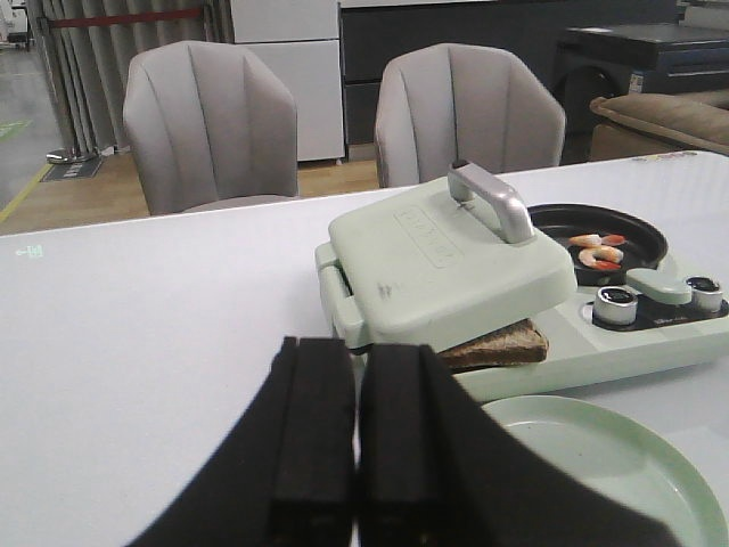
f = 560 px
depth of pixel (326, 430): 86 mm
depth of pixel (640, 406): 471 mm
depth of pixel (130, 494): 410 mm
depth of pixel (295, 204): 905 mm
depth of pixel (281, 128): 1663 mm
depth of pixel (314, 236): 793 mm
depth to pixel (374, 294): 450 mm
